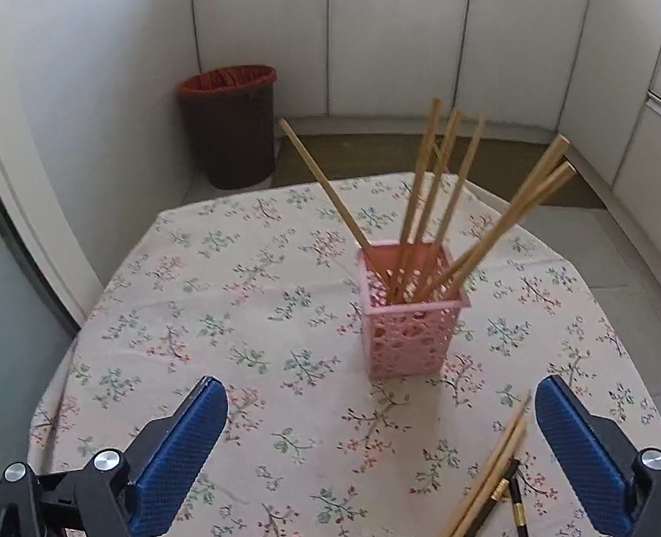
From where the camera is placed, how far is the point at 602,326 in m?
0.345

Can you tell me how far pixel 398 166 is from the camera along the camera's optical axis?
1073 mm

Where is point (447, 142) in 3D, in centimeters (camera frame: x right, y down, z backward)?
(9.0, -10.1, -27.9)

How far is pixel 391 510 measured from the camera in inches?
9.70

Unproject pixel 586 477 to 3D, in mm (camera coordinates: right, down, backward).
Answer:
(59, 51, -66)

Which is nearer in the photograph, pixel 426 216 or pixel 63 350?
pixel 426 216

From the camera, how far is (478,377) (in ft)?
1.057

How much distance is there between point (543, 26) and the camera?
0.865m

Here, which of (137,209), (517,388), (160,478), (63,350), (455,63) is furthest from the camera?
(455,63)

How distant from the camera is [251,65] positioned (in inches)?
38.26

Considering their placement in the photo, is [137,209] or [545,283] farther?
[137,209]

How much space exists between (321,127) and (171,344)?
3.298ft

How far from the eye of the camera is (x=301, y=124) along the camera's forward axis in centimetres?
119.0

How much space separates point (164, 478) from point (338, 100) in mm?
1194

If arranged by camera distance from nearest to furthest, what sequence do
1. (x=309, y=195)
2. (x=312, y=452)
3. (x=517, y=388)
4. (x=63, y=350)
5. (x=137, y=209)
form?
(x=312, y=452), (x=517, y=388), (x=63, y=350), (x=309, y=195), (x=137, y=209)

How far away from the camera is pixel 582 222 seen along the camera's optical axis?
883 mm

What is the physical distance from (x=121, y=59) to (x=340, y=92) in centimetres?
68.5

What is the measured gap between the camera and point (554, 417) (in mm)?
86

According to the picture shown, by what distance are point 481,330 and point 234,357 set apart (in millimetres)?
247

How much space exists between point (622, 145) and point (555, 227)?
0.324 meters

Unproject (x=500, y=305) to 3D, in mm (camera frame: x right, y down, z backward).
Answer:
(182, 40, -380)

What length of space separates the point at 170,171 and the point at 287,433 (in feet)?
2.719

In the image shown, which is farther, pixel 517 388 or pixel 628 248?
pixel 628 248
